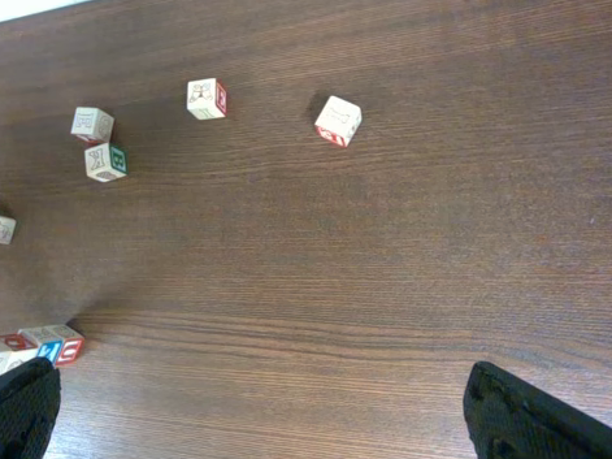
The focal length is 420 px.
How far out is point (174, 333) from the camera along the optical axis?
41.2cm

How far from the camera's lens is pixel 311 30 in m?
0.437

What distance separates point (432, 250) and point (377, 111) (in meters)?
0.141

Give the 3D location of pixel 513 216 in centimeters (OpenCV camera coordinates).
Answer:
(17.4, -1.1, 37.5)

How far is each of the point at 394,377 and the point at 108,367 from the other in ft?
0.934

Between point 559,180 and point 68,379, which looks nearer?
point 559,180

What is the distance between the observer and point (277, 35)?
1.456 feet

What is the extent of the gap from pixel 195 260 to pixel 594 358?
347 mm

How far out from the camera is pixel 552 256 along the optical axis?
0.365 meters

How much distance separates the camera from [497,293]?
36.7 centimetres

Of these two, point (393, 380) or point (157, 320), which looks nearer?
point (393, 380)

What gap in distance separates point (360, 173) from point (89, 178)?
305 mm

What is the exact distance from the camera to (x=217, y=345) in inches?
15.85

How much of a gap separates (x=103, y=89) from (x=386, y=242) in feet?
1.214

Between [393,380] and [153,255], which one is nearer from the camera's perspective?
[393,380]

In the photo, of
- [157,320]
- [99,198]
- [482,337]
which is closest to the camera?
[482,337]

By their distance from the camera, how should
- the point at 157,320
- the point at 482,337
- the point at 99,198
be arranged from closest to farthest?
the point at 482,337, the point at 157,320, the point at 99,198

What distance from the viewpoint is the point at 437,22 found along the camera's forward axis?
1.359 feet

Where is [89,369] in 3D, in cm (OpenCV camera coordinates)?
(-22.9, 14.9, 42.2)

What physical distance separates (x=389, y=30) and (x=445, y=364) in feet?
1.033

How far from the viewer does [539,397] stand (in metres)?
0.080

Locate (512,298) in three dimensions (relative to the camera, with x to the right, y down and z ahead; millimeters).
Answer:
(168, 57, 365)

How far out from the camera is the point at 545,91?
38.7 cm
